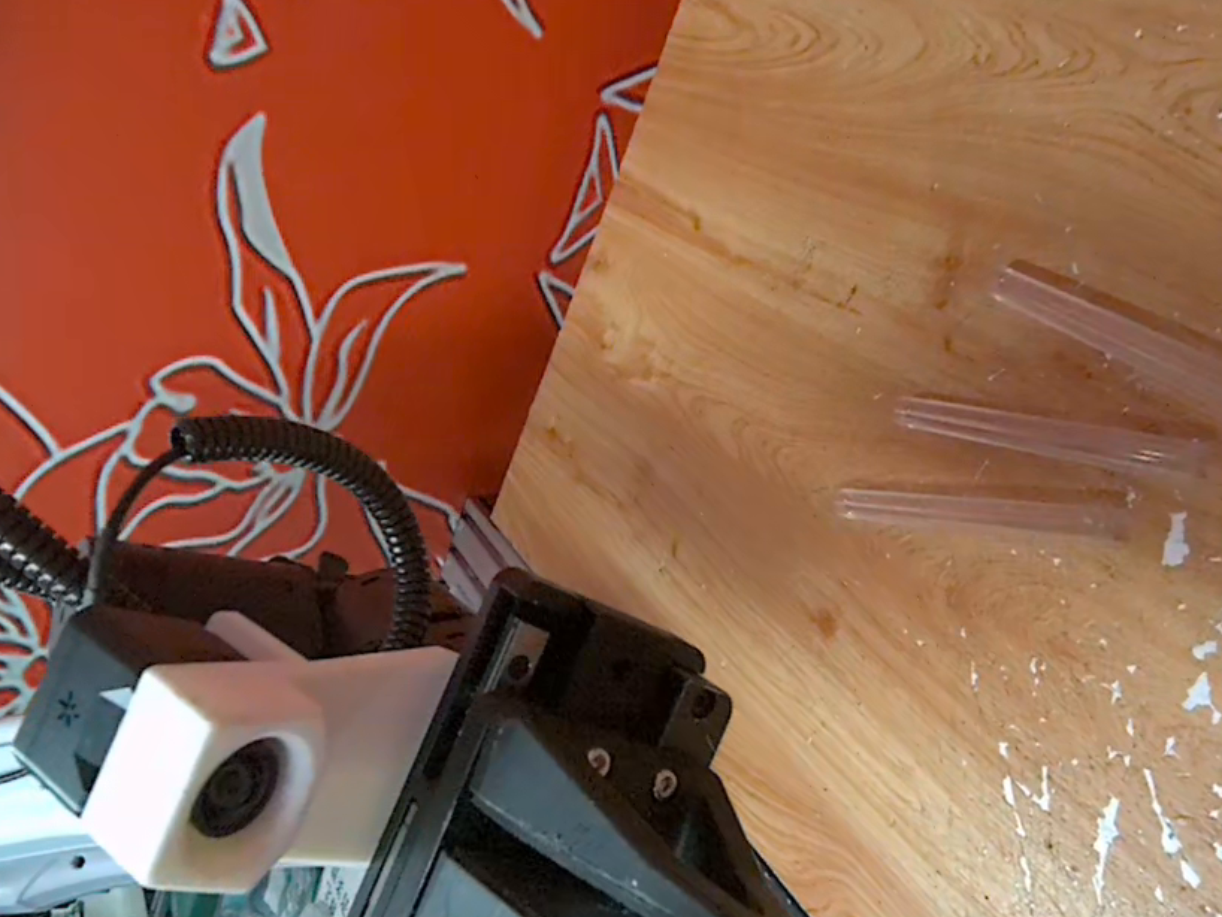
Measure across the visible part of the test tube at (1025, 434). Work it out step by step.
Real size: about 14.1 cm
Edge pixels: (895, 415), (1200, 461)
Size in the image = sqrt((1200 - 895)^2 + (461 - 415)^2) = 308 px
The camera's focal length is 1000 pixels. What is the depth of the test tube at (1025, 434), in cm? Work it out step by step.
Distance from the camera = focal length * real size / size in the image = 1000 * 14.1 / 308 = 45.8 cm
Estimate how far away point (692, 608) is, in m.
0.597
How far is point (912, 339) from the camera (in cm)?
49.8
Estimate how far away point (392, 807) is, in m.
0.236
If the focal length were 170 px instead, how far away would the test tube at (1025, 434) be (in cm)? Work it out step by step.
Distance from the camera = focal length * real size / size in the image = 170 * 14.1 / 308 = 7.8 cm
